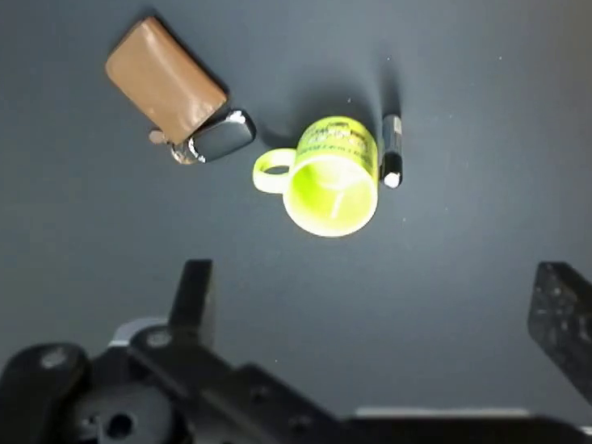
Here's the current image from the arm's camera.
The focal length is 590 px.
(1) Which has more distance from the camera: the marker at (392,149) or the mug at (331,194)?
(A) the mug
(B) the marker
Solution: (A) the mug
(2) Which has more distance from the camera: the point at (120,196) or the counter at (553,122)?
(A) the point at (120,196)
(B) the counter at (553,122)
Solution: (A) the point at (120,196)
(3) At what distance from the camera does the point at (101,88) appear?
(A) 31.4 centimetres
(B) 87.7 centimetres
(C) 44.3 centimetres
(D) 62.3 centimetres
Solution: (D) 62.3 centimetres
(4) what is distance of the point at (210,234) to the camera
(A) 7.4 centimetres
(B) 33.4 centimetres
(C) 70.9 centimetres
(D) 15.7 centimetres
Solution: (C) 70.9 centimetres
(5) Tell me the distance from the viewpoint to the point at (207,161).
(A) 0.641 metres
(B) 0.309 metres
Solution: (A) 0.641 metres
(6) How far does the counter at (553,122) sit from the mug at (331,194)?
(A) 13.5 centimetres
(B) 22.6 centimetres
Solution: (B) 22.6 centimetres
